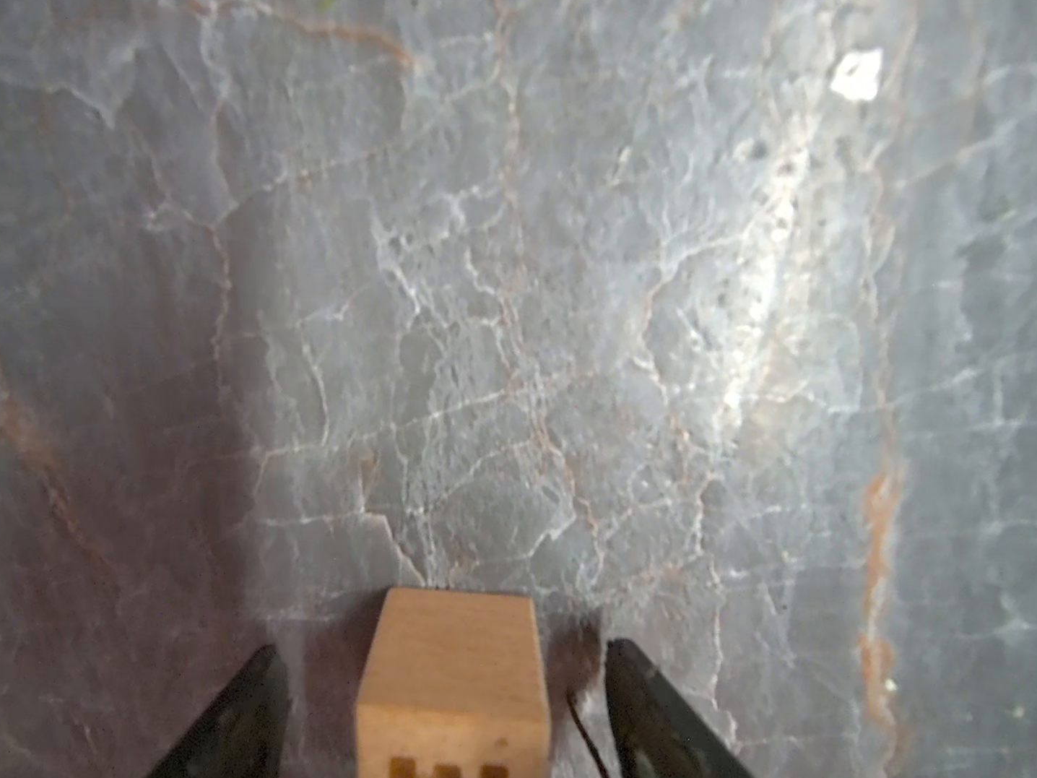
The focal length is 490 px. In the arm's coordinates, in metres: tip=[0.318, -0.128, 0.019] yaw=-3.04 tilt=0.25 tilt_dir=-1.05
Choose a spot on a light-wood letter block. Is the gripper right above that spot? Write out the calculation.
Light-wood letter block: pixel (453, 727)
Going straight down, the gripper lands at: (446, 666)
Offset right in the image ≈ 0.003 m
Offset up in the image ≈ 0.010 m (as if seen from straight overhead; perspective puts the point's pixel below the landing spot)
Image right, in the arm's axes = (cos(yaw), sin(yaw)) = (cos(-3.04), sin(-3.04)) = (-0.995, -0.101)
Image up, in the arm's axes = (-sin(yaw), cos(yaw)) = (0.101, -0.995)
Move = offset right × image right + offset up × image up = 0.003 × (-0.995, -0.101) + 0.010 × (0.101, -0.995) = (-0.002, -0.010) m
New position = tip + move = (0.318, -0.128) + (-0.002, -0.010) = (0.316, -0.138) m
Length of the move = √((-0.002)² + (-0.010)²) = 0.010 m
Lined up (within 0.02 m)? 0.010 < 0.02, so yes
